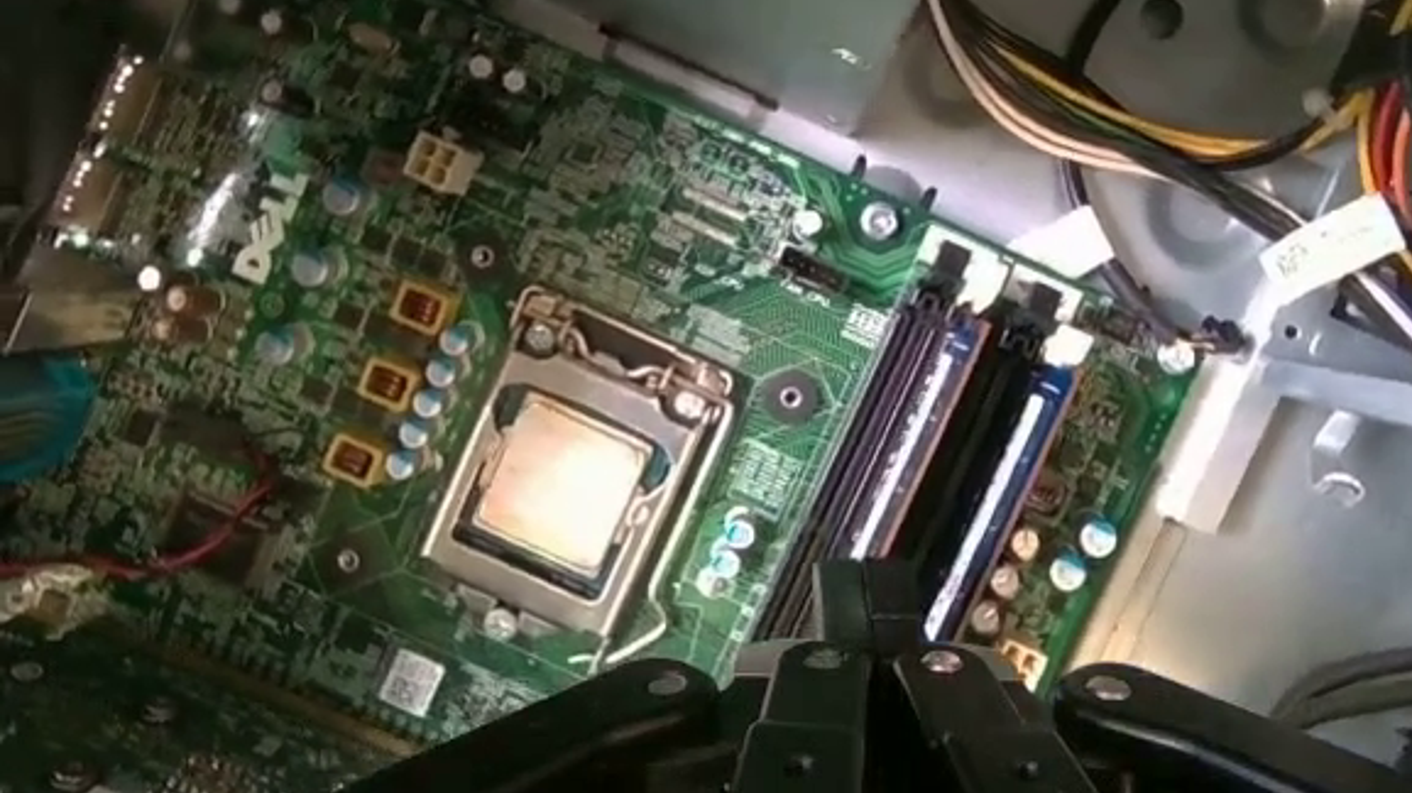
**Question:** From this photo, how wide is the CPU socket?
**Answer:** 2.0 in.

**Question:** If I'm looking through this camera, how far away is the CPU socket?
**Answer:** 8.3 in.

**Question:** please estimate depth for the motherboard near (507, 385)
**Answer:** 8.3 in.

